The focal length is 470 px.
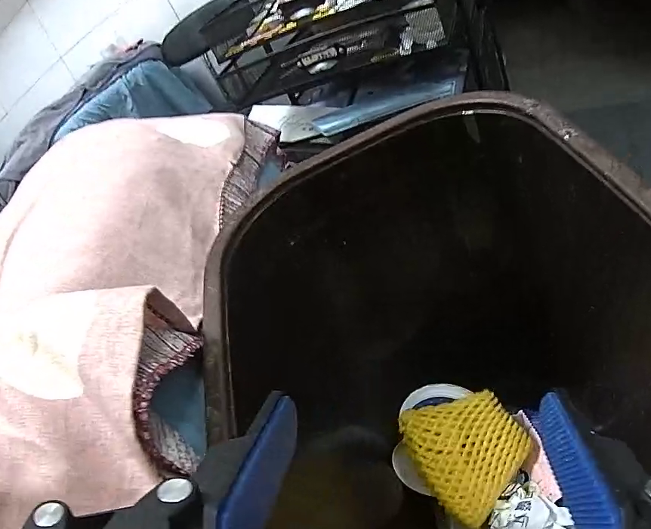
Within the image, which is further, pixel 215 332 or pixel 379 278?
pixel 379 278

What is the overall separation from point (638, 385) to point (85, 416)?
27.8 cm

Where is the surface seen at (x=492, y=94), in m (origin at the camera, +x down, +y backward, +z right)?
(-0.105, -0.256, 0.097)

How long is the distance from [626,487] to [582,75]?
1813 mm

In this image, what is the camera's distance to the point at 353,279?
1.099 ft

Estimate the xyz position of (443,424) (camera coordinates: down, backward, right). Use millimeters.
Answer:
(118, -321, 84)

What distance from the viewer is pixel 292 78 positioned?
0.607m

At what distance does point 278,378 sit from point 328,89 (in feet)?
2.235

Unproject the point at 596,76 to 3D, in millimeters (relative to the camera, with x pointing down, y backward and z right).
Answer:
(-722, -1418, 970)

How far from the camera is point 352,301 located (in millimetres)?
342

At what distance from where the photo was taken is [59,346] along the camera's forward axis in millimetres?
166

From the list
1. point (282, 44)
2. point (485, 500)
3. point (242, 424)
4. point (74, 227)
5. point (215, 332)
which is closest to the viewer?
point (242, 424)

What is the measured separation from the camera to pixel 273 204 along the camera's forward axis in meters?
0.291

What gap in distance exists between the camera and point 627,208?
0.541ft

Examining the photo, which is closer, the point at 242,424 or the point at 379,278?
the point at 242,424

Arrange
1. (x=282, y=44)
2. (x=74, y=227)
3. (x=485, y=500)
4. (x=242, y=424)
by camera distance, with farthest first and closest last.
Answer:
(x=282, y=44) → (x=485, y=500) → (x=74, y=227) → (x=242, y=424)

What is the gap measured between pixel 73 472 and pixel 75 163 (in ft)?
0.948

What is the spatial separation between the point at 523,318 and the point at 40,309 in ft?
1.156

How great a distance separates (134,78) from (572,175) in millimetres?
1199

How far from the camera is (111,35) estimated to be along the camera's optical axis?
1359 mm

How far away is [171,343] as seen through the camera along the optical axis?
190mm

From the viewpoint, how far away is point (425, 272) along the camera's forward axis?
0.342 meters

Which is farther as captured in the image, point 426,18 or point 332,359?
point 426,18
